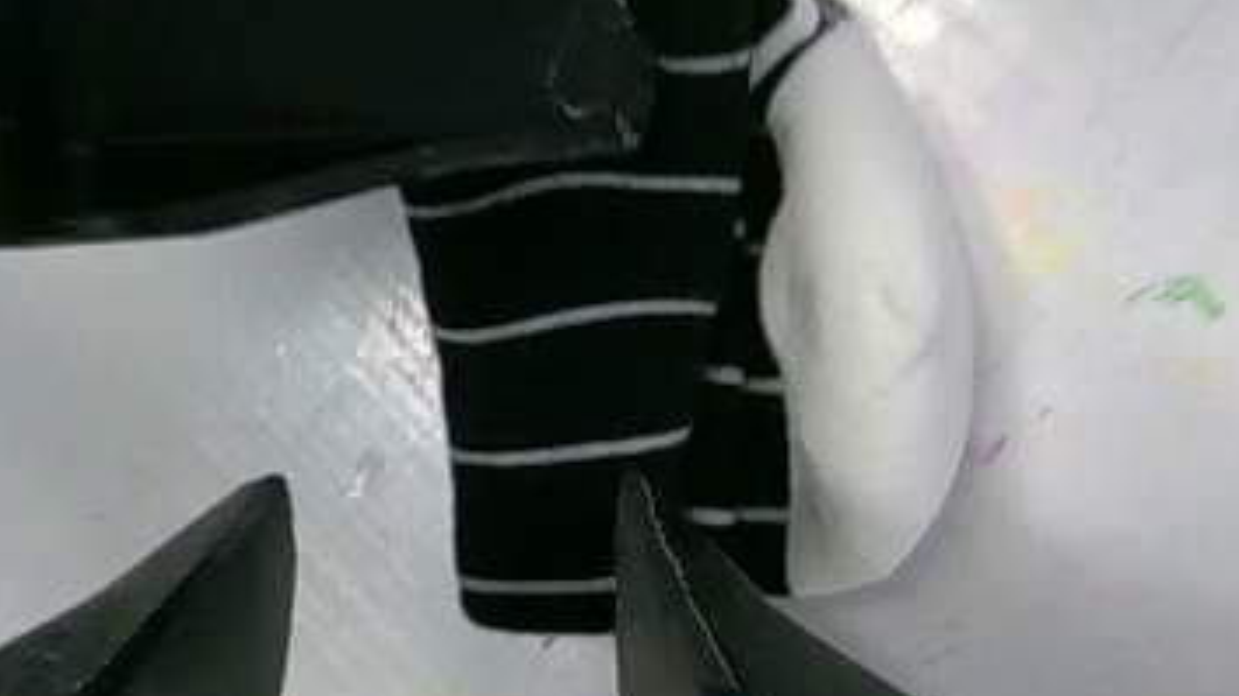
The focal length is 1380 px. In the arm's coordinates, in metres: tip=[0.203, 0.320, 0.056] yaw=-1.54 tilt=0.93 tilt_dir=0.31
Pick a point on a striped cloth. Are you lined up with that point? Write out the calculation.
Striped cloth: pixel (589, 288)
Where the gripper would land if it went straight down: (527, 497)
Gap right in the image ≈ 0.009 m
Gap up in the image ≈ 0.027 m
Image right, in the arm's axes = (cos(yaw), sin(yaw)) = (cos(-1.54), sin(-1.54)) = (0.031, -1.000)
Image up, in the arm's axes = (-sin(yaw), cos(yaw)) = (1.000, 0.031)
Move = gap right × image right + gap up × image up = 0.009 × (0.031, -1.000) + 0.027 × (1.000, 0.031) = (0.027, -0.008) m
New position = tip + move = (0.203, 0.320) + (0.027, -0.008) = (0.230, 0.312) m
Length of the move = √(0.027² + (-0.008)²) = 0.028 m
Lined up (within 0.02 m)? 0.028 ≥ 0.02, so no
